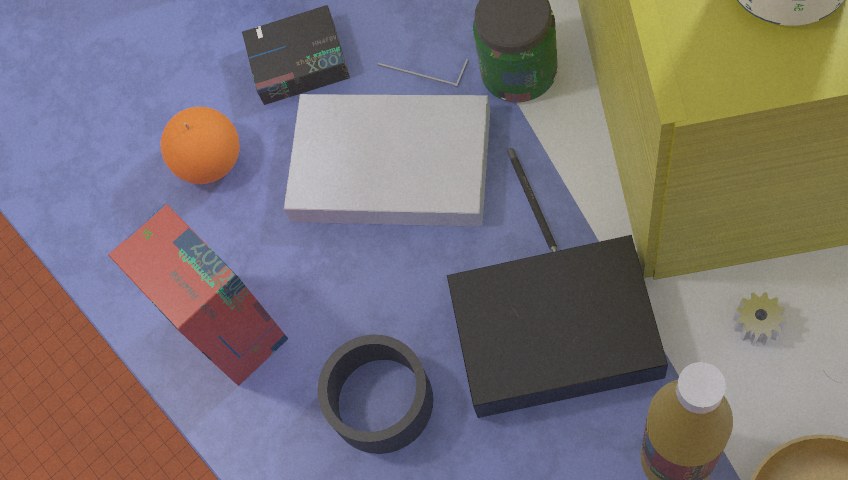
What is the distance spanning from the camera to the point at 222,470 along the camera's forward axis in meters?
0.992

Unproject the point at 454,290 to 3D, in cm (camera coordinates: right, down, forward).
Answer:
(2.6, 4.4, 98.1)

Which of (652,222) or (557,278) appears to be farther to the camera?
(557,278)

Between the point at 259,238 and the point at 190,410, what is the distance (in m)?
0.173

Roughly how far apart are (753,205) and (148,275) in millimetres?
475

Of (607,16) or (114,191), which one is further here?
(114,191)

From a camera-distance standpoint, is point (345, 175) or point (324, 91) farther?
point (324, 91)

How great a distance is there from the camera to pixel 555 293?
0.968 m

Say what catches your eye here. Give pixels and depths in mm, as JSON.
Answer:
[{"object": "pen", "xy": [532, 200], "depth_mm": 1042}, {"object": "box", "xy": [556, 326], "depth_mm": 956}]

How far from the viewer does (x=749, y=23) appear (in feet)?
2.505

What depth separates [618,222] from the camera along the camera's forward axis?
3.377 ft

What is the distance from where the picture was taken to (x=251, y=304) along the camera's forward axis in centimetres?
93.1

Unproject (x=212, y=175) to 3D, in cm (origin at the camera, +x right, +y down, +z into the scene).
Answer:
(-19.8, -6.1, 106.5)

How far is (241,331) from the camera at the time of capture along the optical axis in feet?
3.117

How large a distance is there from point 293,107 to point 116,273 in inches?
9.24

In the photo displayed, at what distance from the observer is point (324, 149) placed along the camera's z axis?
1.064 meters

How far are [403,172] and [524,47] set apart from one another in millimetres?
158

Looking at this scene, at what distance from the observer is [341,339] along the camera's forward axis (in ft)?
3.356
